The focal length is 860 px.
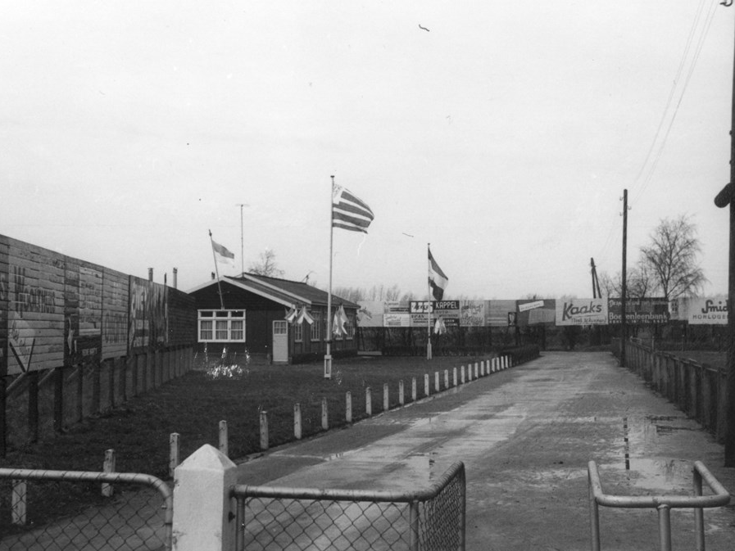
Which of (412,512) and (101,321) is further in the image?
(101,321)

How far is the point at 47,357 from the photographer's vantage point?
45.9ft

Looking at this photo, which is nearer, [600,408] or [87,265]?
[87,265]

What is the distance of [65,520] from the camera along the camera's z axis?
30.1ft

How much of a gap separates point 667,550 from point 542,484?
714 centimetres

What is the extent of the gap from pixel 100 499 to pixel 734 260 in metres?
8.55

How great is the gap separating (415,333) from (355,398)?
5284 cm

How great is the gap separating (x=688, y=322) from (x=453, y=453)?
62770mm

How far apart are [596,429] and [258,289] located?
1159 inches

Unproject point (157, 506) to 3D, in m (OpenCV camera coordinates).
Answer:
(-2.47, 2.72, 10.14)

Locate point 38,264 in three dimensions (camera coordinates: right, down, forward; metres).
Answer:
(-5.19, -0.18, 13.59)

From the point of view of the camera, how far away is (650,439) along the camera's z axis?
654 inches

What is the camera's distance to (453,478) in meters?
4.97

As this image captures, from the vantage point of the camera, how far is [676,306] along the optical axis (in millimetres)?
72375

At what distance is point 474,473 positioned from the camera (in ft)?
41.2

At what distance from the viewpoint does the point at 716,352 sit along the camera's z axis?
6176 centimetres

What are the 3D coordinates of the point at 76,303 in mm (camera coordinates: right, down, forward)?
(-5350, 513, 15819)

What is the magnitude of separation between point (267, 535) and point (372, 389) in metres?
20.5

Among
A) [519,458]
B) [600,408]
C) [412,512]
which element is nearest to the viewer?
[412,512]

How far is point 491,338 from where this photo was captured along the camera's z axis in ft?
240

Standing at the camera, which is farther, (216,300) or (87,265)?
(216,300)

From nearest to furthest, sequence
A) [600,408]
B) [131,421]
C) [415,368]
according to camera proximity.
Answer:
[131,421], [600,408], [415,368]

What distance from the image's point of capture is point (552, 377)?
37858mm
